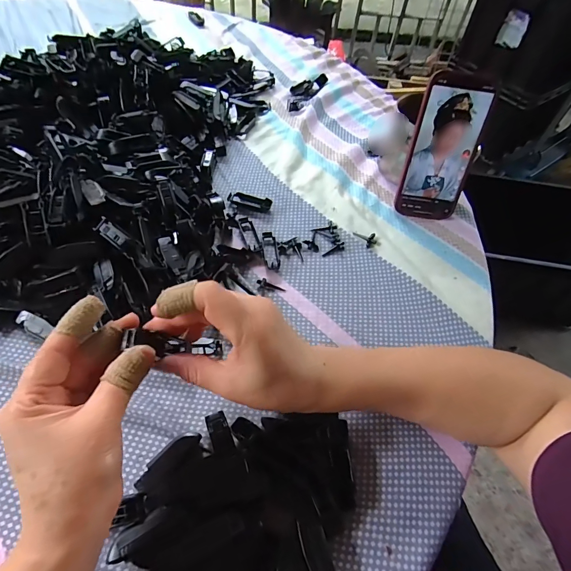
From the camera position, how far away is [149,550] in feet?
0.794

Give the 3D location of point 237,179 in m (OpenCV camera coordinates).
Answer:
(-0.064, -0.141, 0.479)

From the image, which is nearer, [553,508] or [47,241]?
[553,508]

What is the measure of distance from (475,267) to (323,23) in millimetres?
2266

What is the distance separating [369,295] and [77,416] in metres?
0.291

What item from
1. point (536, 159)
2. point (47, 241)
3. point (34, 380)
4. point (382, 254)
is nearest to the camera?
point (34, 380)

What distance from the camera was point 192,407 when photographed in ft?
1.026

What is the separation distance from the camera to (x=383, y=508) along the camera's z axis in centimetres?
28.2

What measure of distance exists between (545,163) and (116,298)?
215.3cm

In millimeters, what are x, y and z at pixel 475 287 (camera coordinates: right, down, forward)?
(218, 3, 412)

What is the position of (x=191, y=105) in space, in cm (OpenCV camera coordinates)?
(-12.9, -24.7, 49.3)

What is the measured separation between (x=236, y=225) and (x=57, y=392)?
0.271 metres

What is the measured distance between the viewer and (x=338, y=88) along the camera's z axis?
611mm

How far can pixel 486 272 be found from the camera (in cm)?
43.0

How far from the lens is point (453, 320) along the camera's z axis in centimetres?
38.1

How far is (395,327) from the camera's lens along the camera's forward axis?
1.225ft

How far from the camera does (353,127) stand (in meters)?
0.576

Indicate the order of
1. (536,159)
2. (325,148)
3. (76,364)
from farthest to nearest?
(536,159) → (325,148) → (76,364)

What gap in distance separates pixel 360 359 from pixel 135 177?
307 mm

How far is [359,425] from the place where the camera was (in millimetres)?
314

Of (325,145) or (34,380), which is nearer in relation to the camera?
(34,380)

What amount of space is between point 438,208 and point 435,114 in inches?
4.45

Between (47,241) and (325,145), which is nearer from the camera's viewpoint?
(47,241)
